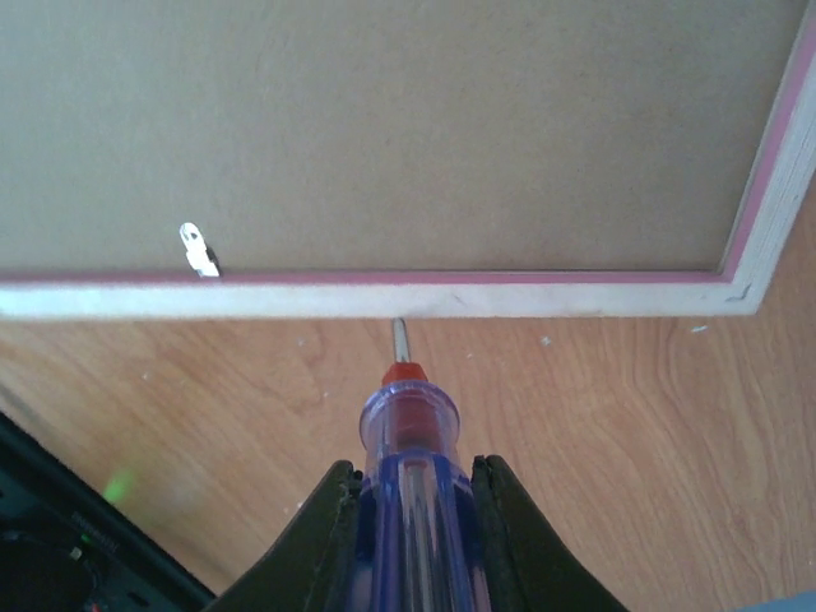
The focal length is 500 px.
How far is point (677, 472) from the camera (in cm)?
26.9
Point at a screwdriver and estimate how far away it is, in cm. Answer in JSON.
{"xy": [417, 553], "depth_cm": 6.5}
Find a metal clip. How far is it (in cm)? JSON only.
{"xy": [202, 260], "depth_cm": 20.3}
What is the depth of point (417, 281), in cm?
20.5
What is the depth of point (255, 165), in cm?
18.3
